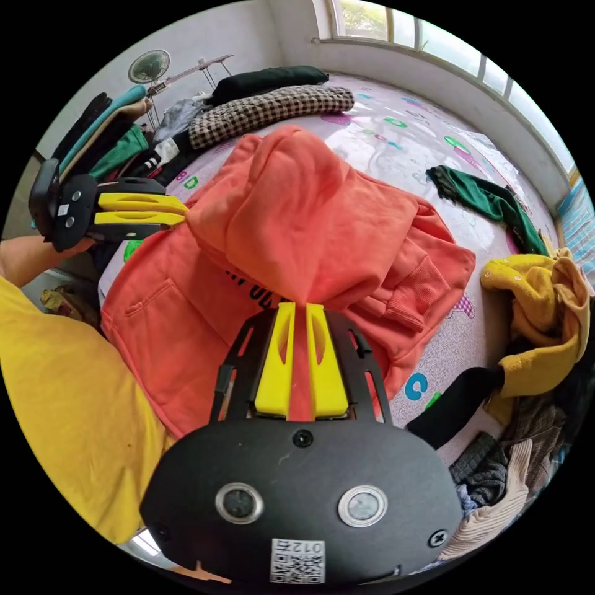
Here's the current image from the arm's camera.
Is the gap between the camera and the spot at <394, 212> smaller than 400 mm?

Yes.

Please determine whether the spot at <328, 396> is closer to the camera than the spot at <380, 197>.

Yes.

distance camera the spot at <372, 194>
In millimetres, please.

The camera is 220 mm from the spot at <372, 194>.

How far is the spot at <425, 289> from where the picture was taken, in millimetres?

Close to 194 mm.

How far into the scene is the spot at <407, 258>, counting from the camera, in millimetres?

Estimated at 198 mm.

